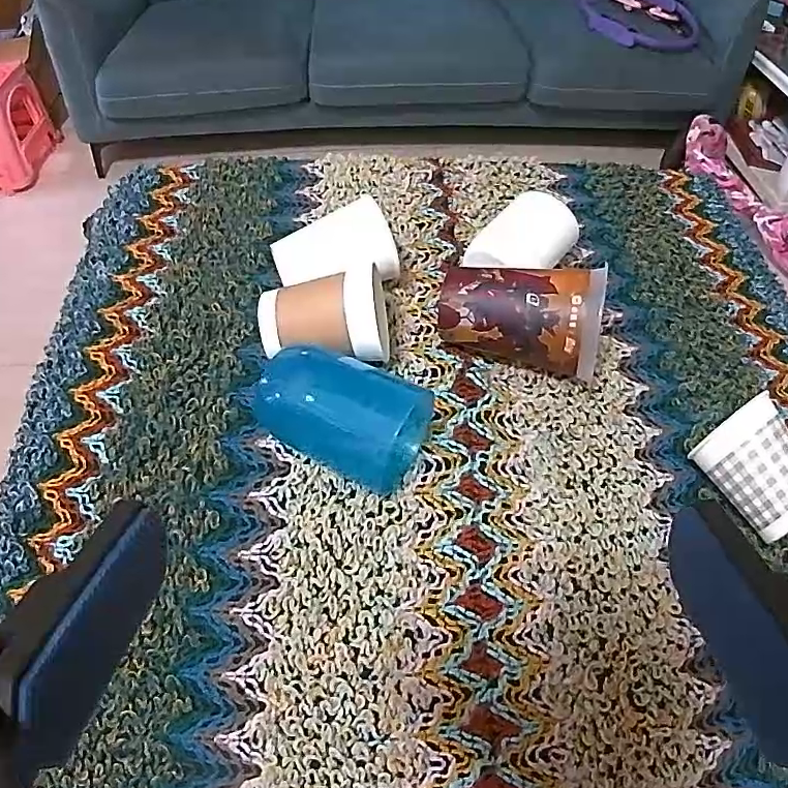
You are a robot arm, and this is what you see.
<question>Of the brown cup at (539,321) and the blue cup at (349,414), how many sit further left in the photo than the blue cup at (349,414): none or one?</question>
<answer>none</answer>
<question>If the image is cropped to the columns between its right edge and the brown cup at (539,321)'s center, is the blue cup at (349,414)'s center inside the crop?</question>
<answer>no</answer>
